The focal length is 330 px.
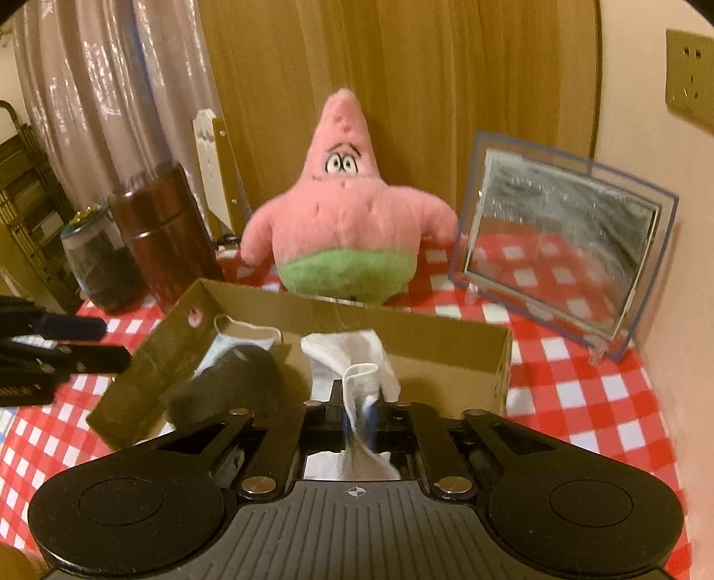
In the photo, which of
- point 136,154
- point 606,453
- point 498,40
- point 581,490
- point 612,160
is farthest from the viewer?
point 136,154

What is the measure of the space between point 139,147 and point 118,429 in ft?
4.750

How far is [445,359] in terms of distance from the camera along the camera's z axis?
29.6 centimetres

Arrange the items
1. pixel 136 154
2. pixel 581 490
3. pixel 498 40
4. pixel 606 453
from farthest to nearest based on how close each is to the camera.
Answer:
1. pixel 136 154
2. pixel 498 40
3. pixel 606 453
4. pixel 581 490

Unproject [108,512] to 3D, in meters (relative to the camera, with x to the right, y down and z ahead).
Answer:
(-0.044, 0.036, 0.038)

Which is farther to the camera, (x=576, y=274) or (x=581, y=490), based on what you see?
(x=576, y=274)

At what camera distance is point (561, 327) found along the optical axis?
30.1 cm

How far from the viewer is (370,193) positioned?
31.4 cm

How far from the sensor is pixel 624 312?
0.241 meters

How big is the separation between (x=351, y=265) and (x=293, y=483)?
0.269 m

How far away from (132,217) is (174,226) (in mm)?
57

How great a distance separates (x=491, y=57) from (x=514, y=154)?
144 mm

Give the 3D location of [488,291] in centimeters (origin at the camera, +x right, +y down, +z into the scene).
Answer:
(14.6, -1.9, 34.9)

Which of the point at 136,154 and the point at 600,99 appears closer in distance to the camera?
the point at 600,99

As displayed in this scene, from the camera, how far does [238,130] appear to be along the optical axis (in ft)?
1.262

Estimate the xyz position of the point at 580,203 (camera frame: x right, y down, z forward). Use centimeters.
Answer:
(20.6, -9.7, 24.6)

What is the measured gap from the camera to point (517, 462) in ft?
0.197

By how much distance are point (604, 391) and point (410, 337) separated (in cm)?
20.3

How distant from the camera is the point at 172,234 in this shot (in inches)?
13.79

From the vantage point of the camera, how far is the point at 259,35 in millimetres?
290

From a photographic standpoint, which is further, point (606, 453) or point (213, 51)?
point (213, 51)

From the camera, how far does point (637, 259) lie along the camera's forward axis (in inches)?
8.60

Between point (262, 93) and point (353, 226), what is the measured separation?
233 mm
